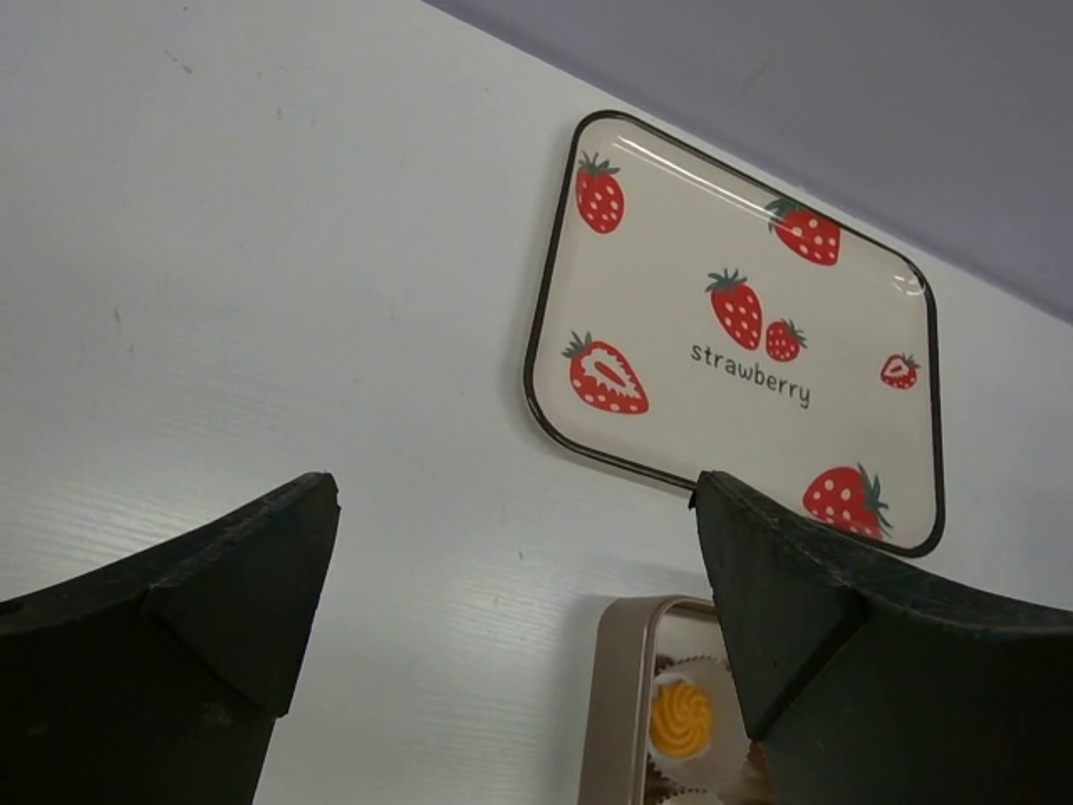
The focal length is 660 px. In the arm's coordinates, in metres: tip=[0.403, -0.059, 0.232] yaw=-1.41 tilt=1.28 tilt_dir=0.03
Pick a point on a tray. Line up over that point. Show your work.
Tray: pixel (721, 327)
Where the gripper would land: (366, 581)
Gap right in the image ≈ 0.237 m
Gap up in the image ≈ 0.186 m
Image right, in the arm's axes = (cos(yaw), sin(yaw)) = (cos(-1.41), sin(-1.41)) = (0.160, -0.987)
Image up, in the arm's axes = (-sin(yaw), cos(yaw)) = (0.987, 0.160)
Move = gap right · image right + gap up · image up = 0.237 · (0.160, -0.987) + 0.186 · (0.987, 0.160) = (0.222, -0.204) m
Goal = tip + move = (0.403, -0.059) + (0.222, -0.204) = (0.625, -0.263) m
Length of the move = √(0.222² + (-0.204)²) = 0.301 m
Already lined up (within 0.02 m)? 0.301 ≥ 0.02, so no
